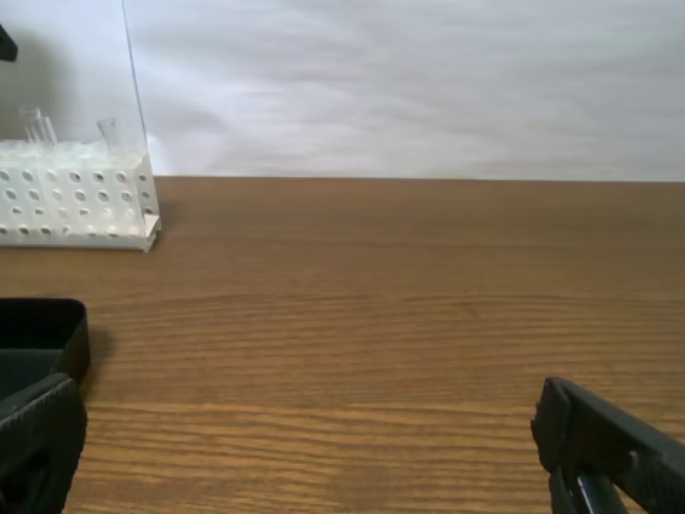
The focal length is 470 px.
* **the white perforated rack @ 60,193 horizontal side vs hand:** left
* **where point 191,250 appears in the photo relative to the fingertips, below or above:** above
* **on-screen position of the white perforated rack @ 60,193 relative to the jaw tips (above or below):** above
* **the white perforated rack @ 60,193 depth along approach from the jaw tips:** 13 in
